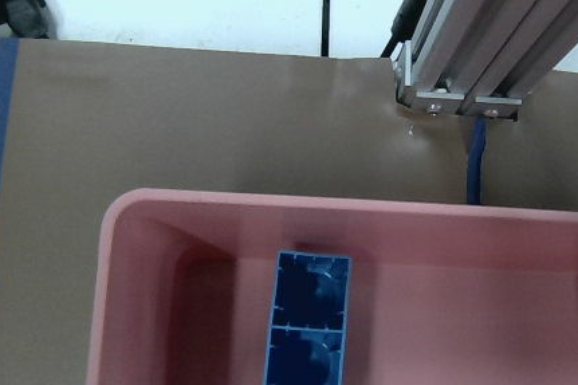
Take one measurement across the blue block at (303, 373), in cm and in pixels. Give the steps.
Real size ≈ 3.2 cm
Edges: (266, 370), (341, 376)
Apparent size = √((341 - 266)² + (376 - 370)²) = 75 px
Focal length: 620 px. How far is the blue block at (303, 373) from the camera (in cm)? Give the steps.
Distance from the camera = focal length × real size / apparent size = 620 × 3.2 / 75 = 26.5 cm
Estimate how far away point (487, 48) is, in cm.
27.4
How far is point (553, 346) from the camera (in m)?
0.329
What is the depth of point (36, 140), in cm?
31.8
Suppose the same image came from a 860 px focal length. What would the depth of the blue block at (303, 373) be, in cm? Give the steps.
Distance from the camera = focal length × real size / apparent size = 860 × 3.2 / 75 = 36.7 cm
